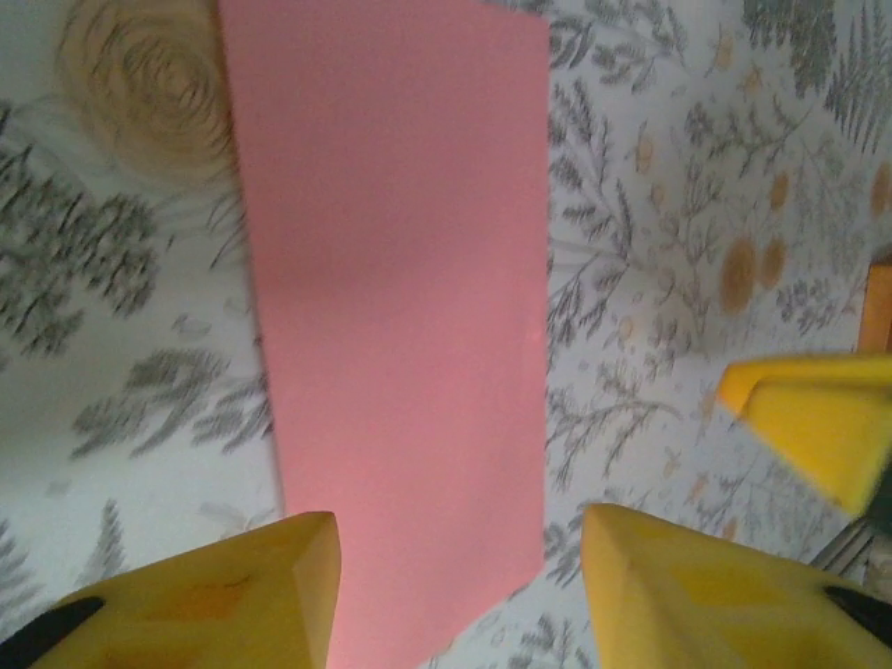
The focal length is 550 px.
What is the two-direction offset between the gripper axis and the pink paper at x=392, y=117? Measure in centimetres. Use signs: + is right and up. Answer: (-1.7, 6.2)
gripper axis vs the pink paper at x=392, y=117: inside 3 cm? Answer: no
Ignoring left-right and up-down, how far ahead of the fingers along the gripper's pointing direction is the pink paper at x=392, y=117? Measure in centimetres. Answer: 7.7
